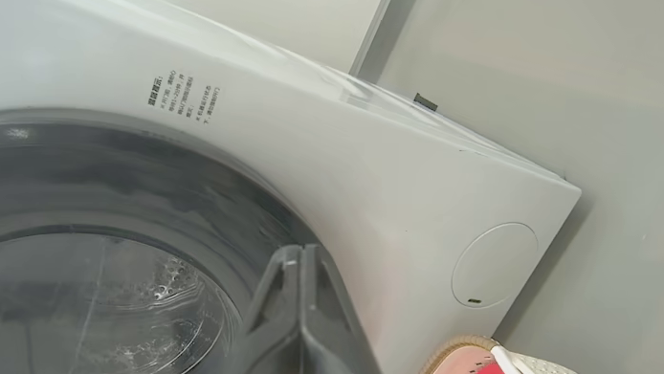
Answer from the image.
**Compute the depth of point 292,163 in camera coordinates. Give it in cm.**
40.7 cm

**Compute the depth of point 535,204 in camera coordinates. Give it in cm.**
51.1 cm

**Compute the depth of point 494,248 in camera coordinates. Give it in cm.**
51.2 cm

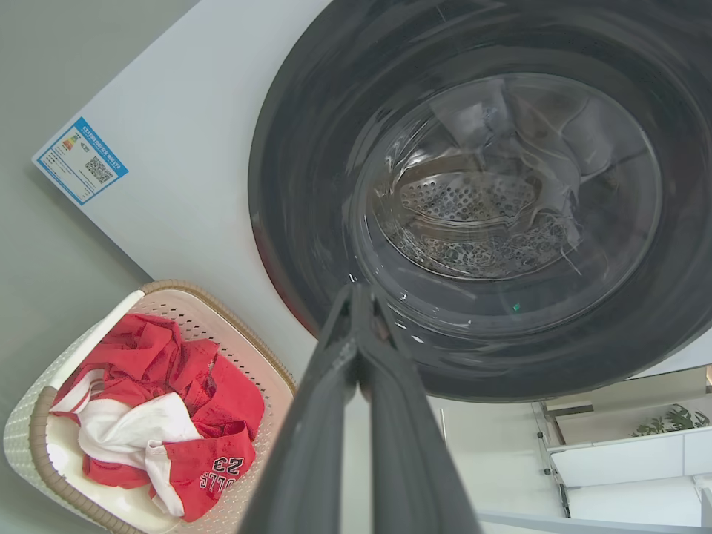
**Compute the depth of point 134,414 in camera coordinates. Give it in cm.**
37.9 cm

**Compute the depth of point 274,234 in camera coordinates. Give it in cm.**
38.0 cm

**Compute the depth of point 316,80 in camera coordinates. Give it in cm.**
29.6 cm

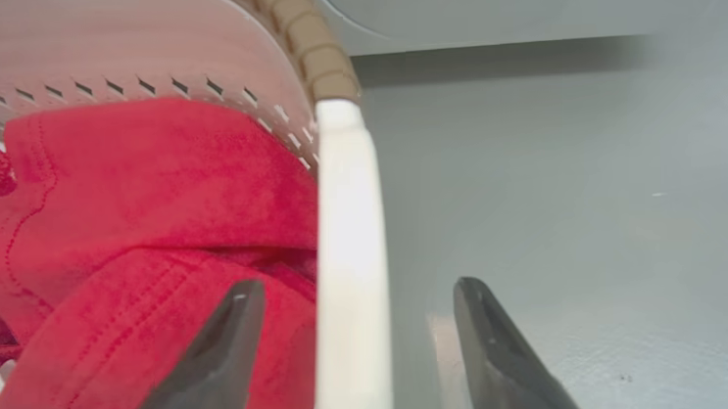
**Compute the depth of point 503,96 in camera coordinates. Give it in cm.**
23.8 cm

**Compute the depth of point 621,54 in camera coordinates. Give it in cm.**
23.1 cm

**Compute the depth of point 694,175 in camera coordinates. Give it in cm.**
20.4 cm

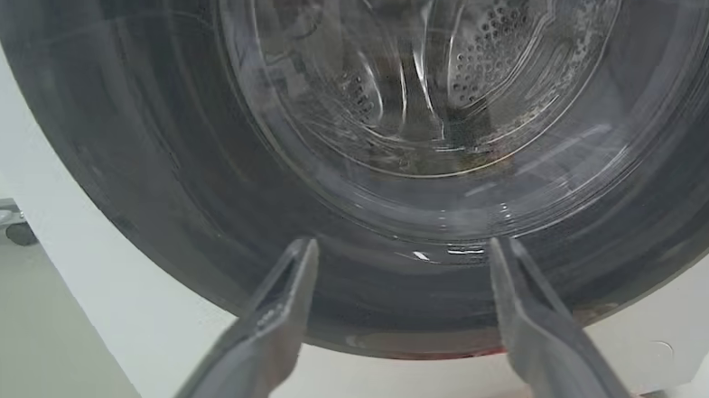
**Compute the depth of point 322,156 in camera coordinates. Give it in cm.**
31.9 cm

**Compute the depth of point 545,125 in camera coordinates. Give it in cm.**
33.5 cm

**Compute the depth of point 274,212 in camera coordinates. Give it in cm.**
31.0 cm

